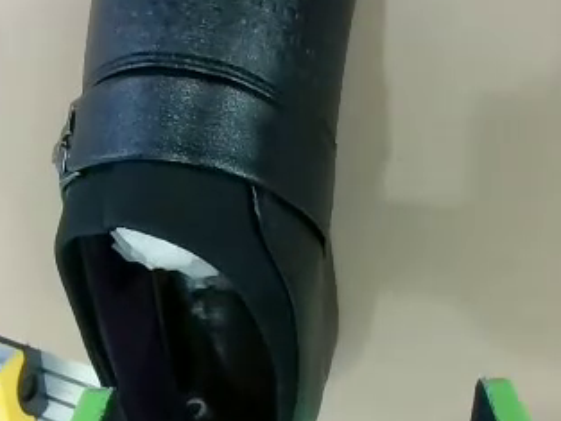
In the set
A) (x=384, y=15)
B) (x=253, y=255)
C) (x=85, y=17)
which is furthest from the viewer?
(x=85, y=17)

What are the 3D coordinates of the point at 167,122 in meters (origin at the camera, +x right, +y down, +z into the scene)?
(-0.026, -0.020, 0.146)

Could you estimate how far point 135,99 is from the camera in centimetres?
15.0

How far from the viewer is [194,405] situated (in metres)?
0.197

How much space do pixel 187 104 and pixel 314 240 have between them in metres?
0.049

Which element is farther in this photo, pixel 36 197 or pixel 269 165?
pixel 36 197

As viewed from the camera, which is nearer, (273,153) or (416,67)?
(273,153)

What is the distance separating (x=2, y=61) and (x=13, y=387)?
1.065 ft

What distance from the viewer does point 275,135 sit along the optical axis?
6.03 inches

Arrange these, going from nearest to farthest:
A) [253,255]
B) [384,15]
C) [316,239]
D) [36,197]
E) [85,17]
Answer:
[253,255]
[316,239]
[384,15]
[85,17]
[36,197]

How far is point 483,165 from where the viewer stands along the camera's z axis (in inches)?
8.40

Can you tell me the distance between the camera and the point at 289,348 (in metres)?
0.158

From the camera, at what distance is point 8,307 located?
313mm

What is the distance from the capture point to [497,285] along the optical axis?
8.98 inches

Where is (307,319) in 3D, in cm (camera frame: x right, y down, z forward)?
(0.7, 2.7, 16.0)

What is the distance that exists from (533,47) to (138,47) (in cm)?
12.2

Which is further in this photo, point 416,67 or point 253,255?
point 416,67

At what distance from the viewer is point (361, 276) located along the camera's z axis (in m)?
0.244

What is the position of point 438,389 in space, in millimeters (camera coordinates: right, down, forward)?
(64, 73, 253)

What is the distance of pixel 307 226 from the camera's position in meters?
0.164

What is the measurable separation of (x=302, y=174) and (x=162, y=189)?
1.38 inches
